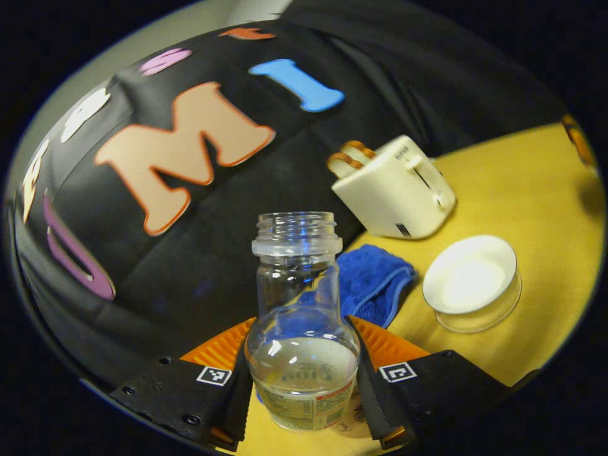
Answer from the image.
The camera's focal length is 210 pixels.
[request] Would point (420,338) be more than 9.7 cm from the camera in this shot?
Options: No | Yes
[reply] Yes
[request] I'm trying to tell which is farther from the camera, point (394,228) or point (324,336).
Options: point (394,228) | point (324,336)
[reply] point (394,228)
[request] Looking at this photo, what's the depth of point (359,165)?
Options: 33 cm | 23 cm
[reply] 33 cm
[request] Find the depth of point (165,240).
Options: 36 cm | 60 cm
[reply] 36 cm
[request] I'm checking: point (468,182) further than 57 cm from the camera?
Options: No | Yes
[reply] No
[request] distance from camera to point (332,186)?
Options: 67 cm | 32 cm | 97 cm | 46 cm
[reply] 46 cm
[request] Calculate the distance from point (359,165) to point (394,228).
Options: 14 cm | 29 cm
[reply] 14 cm
